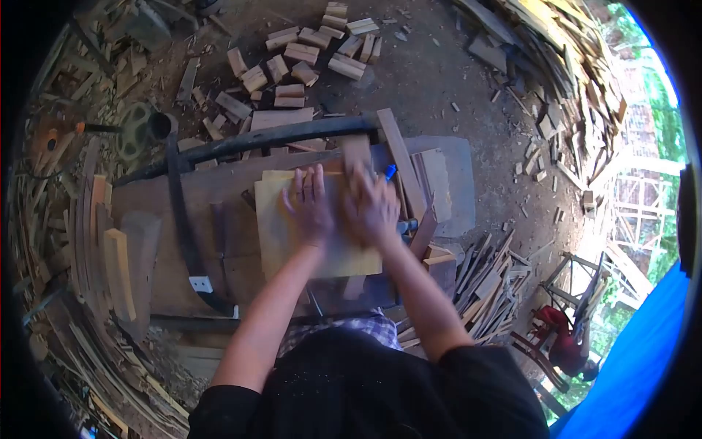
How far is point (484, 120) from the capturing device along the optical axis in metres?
1.273

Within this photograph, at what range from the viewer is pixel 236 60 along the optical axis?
0.857m

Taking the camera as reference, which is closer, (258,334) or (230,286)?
(258,334)

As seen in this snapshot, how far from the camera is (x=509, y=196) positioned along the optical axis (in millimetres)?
1417

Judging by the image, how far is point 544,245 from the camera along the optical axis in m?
1.612

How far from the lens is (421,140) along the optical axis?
538 mm

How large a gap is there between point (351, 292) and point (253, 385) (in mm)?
377

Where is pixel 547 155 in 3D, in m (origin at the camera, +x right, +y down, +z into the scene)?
(1.810, -0.596, 1.421)

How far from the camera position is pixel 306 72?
0.973m

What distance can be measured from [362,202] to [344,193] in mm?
44

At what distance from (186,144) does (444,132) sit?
1.480 meters

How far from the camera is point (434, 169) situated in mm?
527

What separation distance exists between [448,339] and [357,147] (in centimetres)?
37.0

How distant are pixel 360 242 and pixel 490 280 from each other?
4.898 ft

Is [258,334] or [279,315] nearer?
[258,334]

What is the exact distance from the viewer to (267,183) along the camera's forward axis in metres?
0.410

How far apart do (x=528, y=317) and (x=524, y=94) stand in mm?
2296

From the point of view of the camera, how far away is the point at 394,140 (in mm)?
501

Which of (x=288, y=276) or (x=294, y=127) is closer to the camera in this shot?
(x=288, y=276)

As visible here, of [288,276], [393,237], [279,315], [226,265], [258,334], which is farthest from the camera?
[226,265]

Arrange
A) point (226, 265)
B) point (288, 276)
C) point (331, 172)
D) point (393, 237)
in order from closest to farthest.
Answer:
point (288, 276)
point (393, 237)
point (331, 172)
point (226, 265)

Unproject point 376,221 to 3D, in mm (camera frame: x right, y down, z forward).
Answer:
(43, 1, 387)

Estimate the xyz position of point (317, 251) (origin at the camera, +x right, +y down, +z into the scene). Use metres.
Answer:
(-0.061, 0.055, 0.395)
